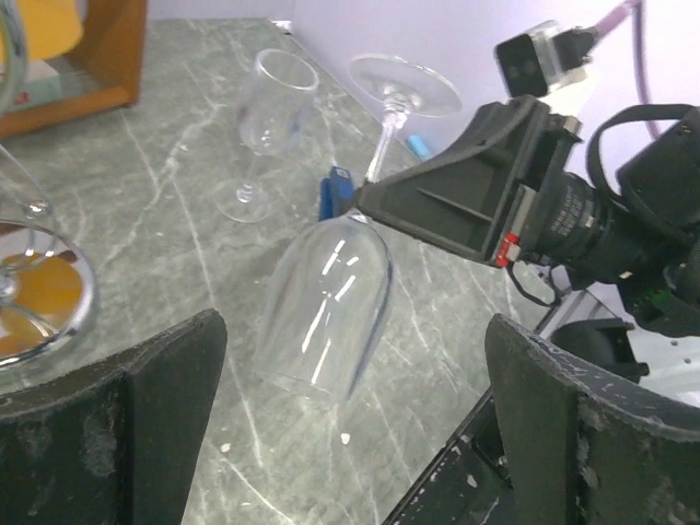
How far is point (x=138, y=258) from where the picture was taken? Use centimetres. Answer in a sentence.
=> The distance from the camera to point (x=138, y=258) is 46.0 centimetres.
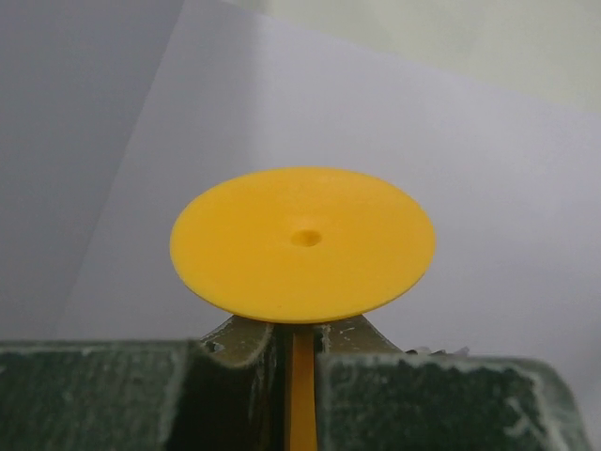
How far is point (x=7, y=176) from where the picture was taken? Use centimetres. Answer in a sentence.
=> The distance from the camera to point (x=7, y=176) is 61.8 centimetres.
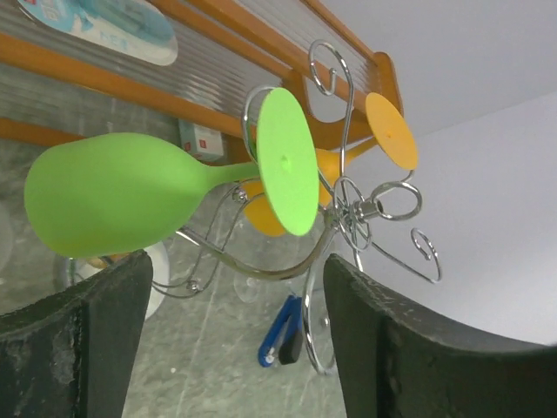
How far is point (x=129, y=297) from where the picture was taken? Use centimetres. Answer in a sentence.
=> The distance from the camera to point (x=129, y=297) is 11.7 centimetres.
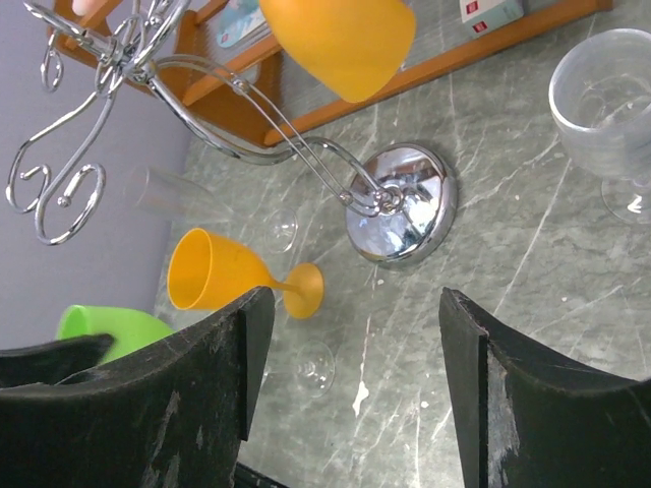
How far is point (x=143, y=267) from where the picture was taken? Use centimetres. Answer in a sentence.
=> The distance from the camera to point (x=143, y=267) is 85.9 centimetres.
